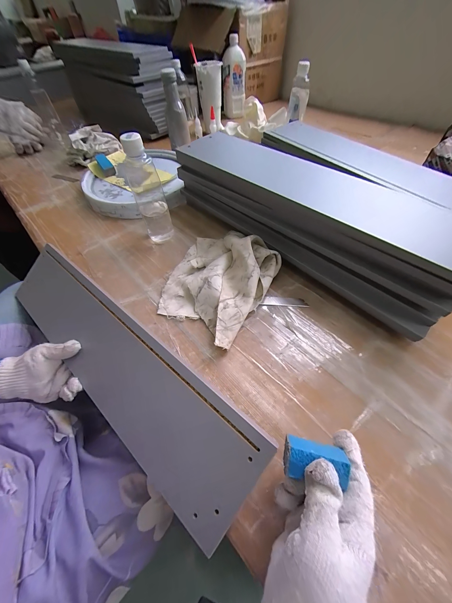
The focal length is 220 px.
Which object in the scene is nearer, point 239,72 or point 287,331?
point 287,331

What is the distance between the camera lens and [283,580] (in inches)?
6.14

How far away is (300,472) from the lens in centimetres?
19.8

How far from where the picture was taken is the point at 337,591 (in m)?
0.141

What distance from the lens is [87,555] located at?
267 millimetres

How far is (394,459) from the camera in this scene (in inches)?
10.08

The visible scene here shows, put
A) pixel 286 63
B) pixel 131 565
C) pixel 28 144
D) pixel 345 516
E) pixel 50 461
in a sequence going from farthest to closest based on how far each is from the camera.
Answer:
1. pixel 286 63
2. pixel 28 144
3. pixel 50 461
4. pixel 131 565
5. pixel 345 516

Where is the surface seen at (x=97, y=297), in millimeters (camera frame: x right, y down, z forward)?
(-218, -7, 374)

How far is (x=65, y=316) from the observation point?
18.93 inches

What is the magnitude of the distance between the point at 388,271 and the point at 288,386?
0.738ft

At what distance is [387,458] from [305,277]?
0.279 meters

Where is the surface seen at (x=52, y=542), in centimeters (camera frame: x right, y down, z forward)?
(-21.1, 29.3, 26.9)

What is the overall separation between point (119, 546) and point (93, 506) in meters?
0.062

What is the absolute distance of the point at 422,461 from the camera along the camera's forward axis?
25.4 centimetres

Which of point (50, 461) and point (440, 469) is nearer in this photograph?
point (440, 469)

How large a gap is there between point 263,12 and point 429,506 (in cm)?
139.1

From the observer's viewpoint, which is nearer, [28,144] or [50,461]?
[50,461]

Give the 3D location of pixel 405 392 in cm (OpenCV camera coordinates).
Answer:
(24.4, 12.4, 30.1)

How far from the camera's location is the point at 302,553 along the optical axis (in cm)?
15.4

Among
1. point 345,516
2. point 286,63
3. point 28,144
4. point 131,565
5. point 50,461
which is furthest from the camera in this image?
point 286,63

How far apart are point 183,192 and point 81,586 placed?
0.667 meters

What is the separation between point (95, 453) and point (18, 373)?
6.67 inches

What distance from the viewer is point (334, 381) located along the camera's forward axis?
310 millimetres
